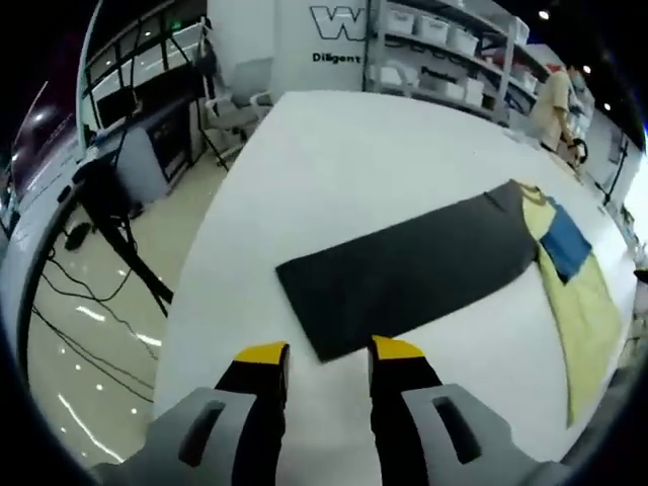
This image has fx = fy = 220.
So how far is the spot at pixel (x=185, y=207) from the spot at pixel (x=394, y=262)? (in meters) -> 1.71
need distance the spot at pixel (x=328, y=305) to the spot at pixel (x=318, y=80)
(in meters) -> 2.56
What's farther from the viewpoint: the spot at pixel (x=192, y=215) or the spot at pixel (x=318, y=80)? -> spot at pixel (x=318, y=80)
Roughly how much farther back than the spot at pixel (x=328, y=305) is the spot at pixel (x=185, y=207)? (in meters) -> 1.24
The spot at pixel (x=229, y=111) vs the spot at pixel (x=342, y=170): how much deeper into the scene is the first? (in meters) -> 1.44
